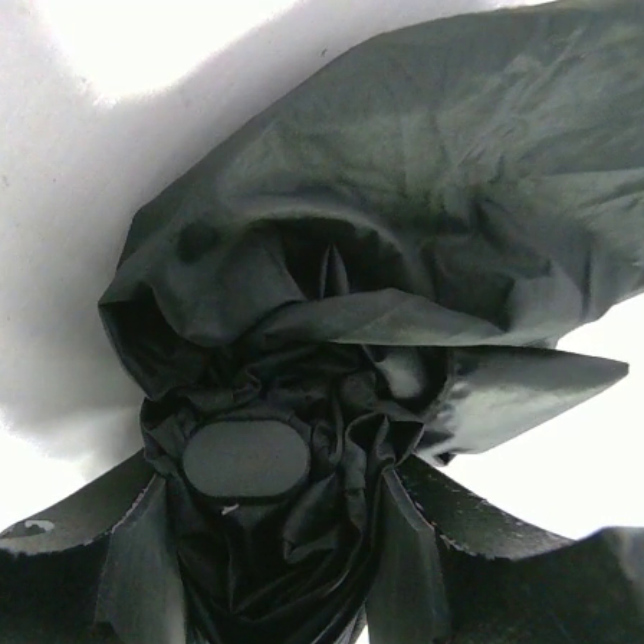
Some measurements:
Prompt: need width of the oval cap
Response: 0.6 in

Prompt: What's the physical length of the oval cap?
Response: 0.9 in

Prompt: How far off is the fabric from whoever took this picture?
Response: 4.8 in

Prompt: Give me the depth of the oval cap.
Response: 4.1 in

